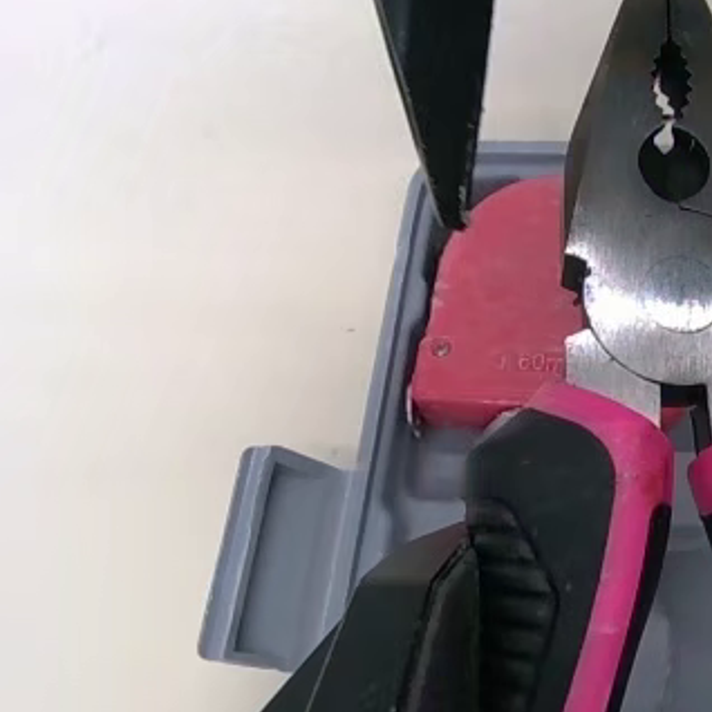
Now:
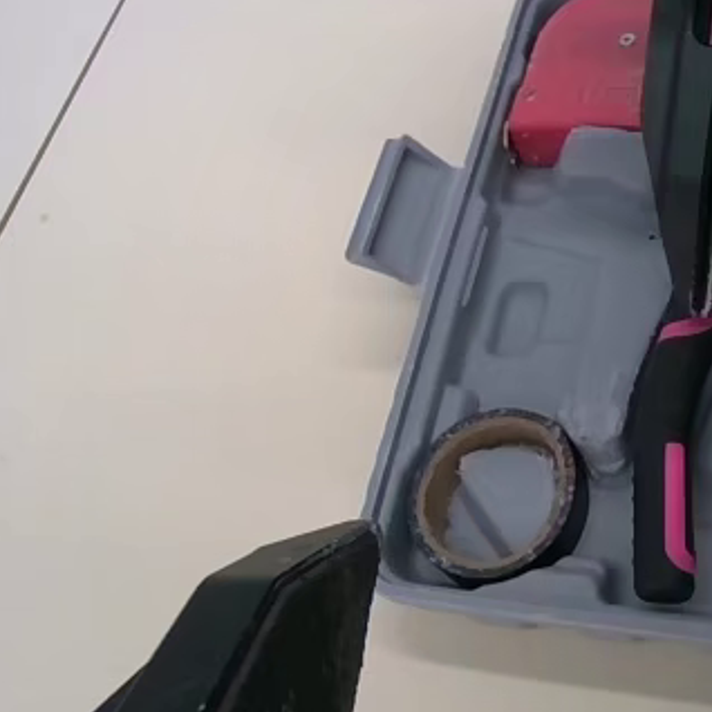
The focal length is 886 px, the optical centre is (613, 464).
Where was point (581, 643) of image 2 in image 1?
out of view
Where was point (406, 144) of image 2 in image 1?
[275, 458]
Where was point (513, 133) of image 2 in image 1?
[419, 404]
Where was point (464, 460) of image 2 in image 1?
out of view
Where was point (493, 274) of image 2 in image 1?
hidden
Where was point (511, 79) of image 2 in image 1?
[410, 318]
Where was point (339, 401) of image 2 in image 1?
out of view
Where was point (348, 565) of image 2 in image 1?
on the gripper
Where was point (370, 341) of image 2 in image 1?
[231, 684]
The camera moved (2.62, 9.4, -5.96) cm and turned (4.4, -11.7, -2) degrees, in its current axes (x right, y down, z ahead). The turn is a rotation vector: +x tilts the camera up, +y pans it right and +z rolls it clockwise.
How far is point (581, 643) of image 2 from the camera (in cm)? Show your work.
Match in image 1: out of view, so can't triangulate
Depth by eye ≈ 20.1 cm
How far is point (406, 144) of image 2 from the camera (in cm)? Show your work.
Match in image 1: (275, 458)
Lens distortion: small
Without the rotation = (275, 458) rotated by (-4.4, 11.7, 2) degrees = (469, 517)
Shift in y = 517 - 144 = 373 px
Pixels from centre = 517 - 464 = 53 px
Depth = (focal length × move down - pixels from centre × move ahead) / shift = (886 × 9.4 - 53 × (-5.96)) / 373 = (8328.4 - (-315.88)) / 373 = 8644.28 / 373 = 23.2 cm
